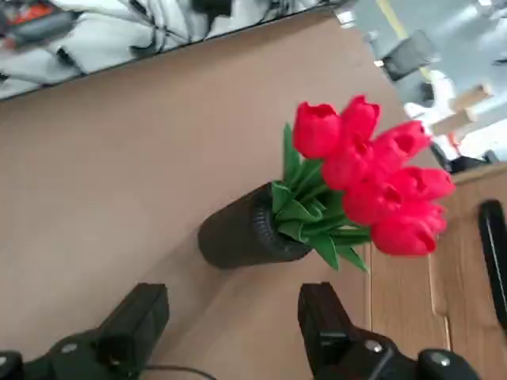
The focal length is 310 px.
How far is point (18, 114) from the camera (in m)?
0.414
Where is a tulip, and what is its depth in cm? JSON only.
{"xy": [315, 134], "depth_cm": 21.9}
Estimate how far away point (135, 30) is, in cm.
51.7
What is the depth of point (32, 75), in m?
0.431
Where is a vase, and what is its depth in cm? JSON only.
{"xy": [240, 237], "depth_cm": 35.8}
